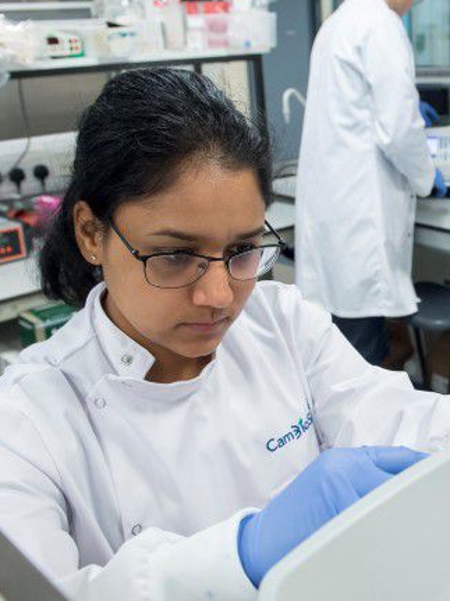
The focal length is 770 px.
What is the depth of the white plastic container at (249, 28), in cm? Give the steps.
Endpoints: (227, 30), (276, 30)
Actual size ≈ 18.5 cm
Size in the image = 276 - 227 = 49 px
Depth = focal length · actual size / size in the image = 770 · 18.5 / 49 = 290.7 cm
